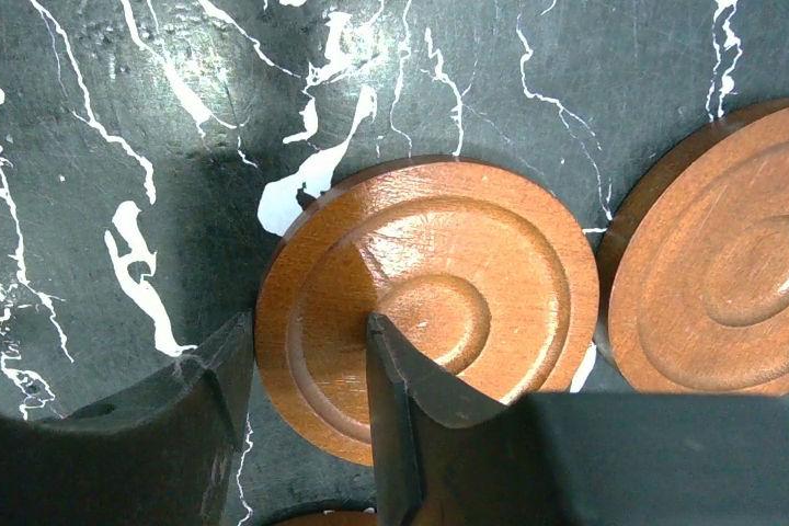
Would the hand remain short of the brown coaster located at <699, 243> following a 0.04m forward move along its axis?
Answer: nope
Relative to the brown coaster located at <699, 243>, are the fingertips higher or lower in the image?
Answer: lower
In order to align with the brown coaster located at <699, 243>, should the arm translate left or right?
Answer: right
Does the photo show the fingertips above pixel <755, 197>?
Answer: nope
